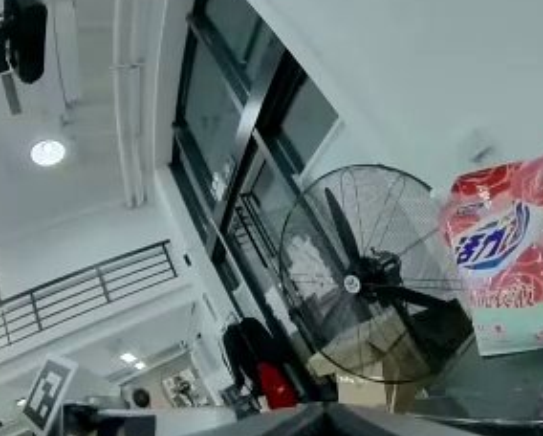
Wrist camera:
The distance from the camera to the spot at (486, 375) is 0.26m.
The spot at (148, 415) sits 0.16m from the camera.
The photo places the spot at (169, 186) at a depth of 5.39m.
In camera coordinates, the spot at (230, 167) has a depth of 3.06m.
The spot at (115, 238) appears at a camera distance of 5.68m.
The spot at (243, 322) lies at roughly 3.36m from the camera.
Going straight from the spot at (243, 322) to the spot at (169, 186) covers 3.14m.
